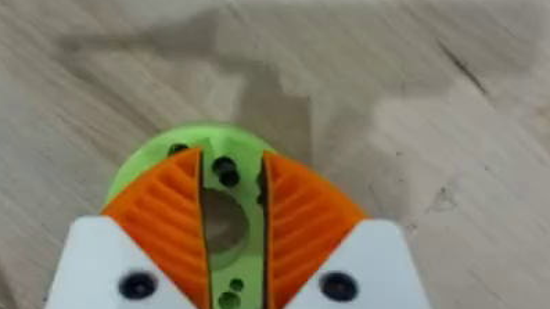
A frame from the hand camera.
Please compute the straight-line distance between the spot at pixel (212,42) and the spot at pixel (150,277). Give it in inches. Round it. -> 5 inches
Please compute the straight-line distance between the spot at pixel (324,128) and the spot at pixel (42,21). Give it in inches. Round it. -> 5 inches
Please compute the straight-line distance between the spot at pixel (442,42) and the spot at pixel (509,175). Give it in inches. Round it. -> 3 inches
